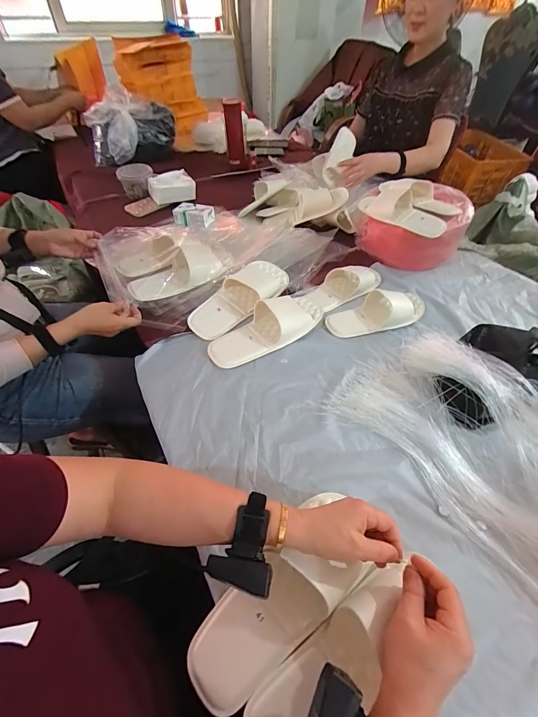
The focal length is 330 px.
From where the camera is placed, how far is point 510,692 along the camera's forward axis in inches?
13.94

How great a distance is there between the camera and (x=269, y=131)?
1.59 meters

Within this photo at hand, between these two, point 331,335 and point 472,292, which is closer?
point 331,335

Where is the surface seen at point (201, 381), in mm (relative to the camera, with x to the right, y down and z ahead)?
(-128, 44, 623)

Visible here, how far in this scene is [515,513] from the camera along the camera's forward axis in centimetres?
46.1

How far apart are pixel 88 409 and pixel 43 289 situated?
1.752 feet

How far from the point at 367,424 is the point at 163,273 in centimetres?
58.1

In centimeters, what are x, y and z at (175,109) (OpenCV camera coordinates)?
(-44.0, -117.3, 154.7)

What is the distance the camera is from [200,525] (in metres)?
0.36

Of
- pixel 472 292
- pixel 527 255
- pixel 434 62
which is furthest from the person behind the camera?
pixel 434 62

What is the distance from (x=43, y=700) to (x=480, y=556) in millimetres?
484

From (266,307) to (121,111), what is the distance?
1031 mm

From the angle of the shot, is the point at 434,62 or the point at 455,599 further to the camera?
the point at 434,62

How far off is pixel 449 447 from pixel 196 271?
2.084 feet

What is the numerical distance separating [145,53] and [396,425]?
5.559ft

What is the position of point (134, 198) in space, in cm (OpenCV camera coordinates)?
(-45.7, -54.5, 111.9)

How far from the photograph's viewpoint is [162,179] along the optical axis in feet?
3.47

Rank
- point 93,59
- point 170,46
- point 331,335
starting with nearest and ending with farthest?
point 331,335 < point 170,46 < point 93,59

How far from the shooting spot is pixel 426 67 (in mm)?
1162

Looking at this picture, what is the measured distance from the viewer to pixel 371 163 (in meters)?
1.11

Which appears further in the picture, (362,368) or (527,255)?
(527,255)

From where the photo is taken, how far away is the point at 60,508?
302mm

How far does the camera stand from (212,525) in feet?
1.17
